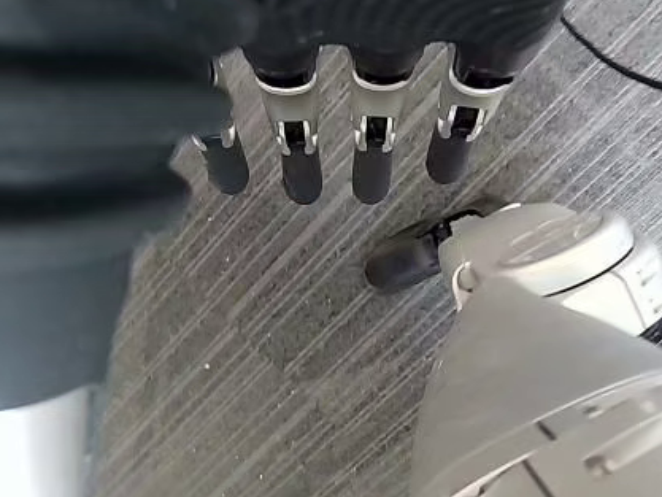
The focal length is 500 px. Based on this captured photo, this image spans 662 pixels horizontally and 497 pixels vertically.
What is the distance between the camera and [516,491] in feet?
0.442

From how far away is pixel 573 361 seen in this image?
0.575 feet

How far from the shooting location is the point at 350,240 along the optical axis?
2.060ft

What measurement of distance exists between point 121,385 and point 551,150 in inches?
25.28

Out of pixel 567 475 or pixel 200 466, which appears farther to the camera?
pixel 200 466

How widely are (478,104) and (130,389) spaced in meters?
0.684

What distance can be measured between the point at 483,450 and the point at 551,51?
0.533 m

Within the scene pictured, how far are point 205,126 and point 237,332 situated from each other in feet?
2.055

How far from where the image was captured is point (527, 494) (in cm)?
13.2

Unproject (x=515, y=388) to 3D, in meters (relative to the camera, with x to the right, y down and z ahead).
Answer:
(0.065, 0.050, 0.175)

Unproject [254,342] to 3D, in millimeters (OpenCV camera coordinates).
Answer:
(-103, 127, 668)

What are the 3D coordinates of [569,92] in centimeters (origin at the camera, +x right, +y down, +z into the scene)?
(26.5, -17.2, 56.6)

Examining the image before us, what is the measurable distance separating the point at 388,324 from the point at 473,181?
0.672 feet

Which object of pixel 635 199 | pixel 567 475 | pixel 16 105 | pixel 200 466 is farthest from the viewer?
pixel 200 466

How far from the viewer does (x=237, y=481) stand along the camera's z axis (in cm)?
70.2

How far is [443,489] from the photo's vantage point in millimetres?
149

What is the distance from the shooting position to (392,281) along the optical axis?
2.010ft

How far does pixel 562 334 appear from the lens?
7.85 inches

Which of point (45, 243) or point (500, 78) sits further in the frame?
point (500, 78)

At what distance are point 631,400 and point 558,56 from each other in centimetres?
52.0

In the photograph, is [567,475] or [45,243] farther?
[567,475]

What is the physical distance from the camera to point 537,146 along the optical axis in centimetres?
57.9

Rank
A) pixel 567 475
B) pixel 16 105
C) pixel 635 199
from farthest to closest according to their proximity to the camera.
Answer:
1. pixel 635 199
2. pixel 567 475
3. pixel 16 105
